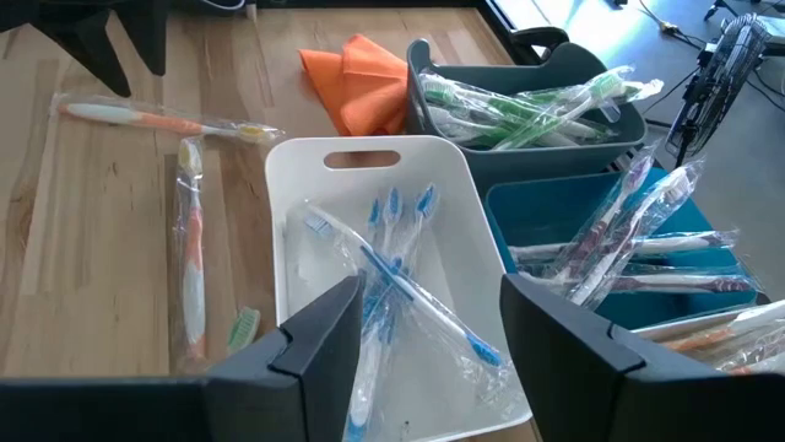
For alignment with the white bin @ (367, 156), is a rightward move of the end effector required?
No.
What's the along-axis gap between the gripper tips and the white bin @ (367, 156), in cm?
21.2
